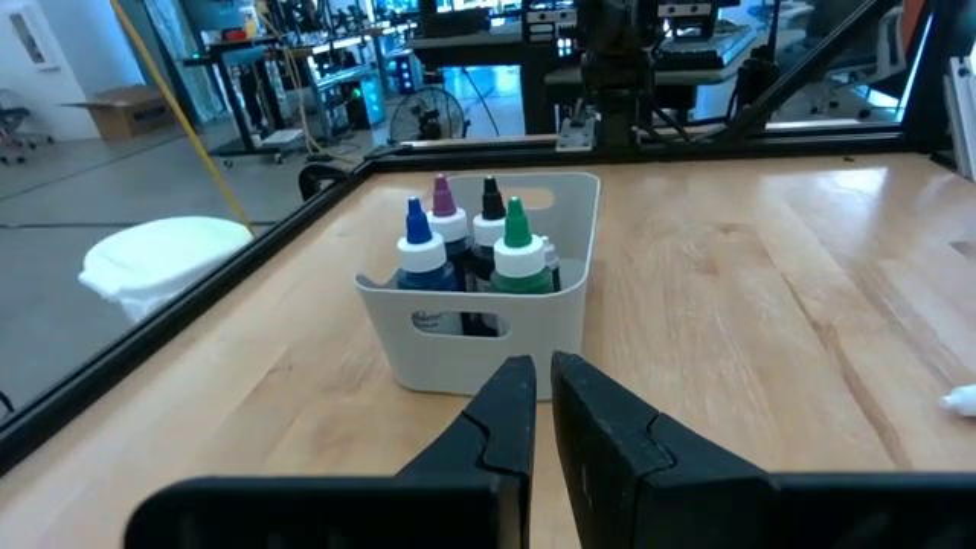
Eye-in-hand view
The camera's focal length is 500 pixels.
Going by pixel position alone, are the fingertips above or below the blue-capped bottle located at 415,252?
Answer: below
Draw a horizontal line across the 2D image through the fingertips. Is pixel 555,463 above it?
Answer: no
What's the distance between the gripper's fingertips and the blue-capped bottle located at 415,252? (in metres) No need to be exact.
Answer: 0.18 metres
